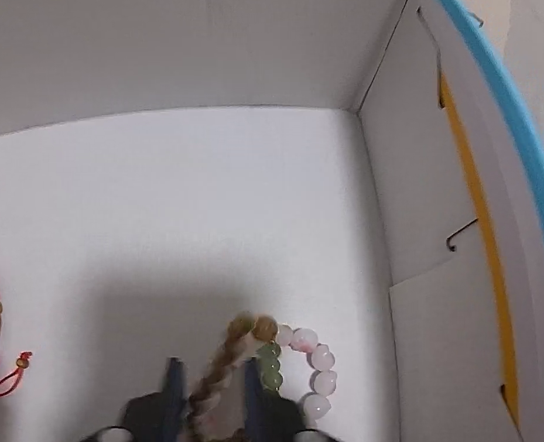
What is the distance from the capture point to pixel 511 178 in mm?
93

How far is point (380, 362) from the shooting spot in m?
0.166

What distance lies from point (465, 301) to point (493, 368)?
0.028 meters

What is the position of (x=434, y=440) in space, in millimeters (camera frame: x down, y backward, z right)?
(89, -124, 75)

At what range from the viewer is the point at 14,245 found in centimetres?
16.6

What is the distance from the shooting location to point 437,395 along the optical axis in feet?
0.420

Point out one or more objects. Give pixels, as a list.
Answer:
- slippery bead bracelet [301,363]

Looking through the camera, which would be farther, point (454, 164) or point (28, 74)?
point (28, 74)

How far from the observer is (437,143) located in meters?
0.136

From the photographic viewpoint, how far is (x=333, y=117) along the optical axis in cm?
21.8

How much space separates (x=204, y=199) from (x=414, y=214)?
0.106m

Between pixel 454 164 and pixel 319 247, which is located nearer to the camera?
pixel 454 164

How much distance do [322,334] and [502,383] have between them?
0.093 m

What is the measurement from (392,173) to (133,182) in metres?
0.138

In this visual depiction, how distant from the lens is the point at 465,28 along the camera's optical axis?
104mm

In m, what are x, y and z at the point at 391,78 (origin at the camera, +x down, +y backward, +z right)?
(-0.075, -0.170, 0.063)

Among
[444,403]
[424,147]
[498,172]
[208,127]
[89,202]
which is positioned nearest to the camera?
[498,172]

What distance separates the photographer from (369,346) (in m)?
0.169
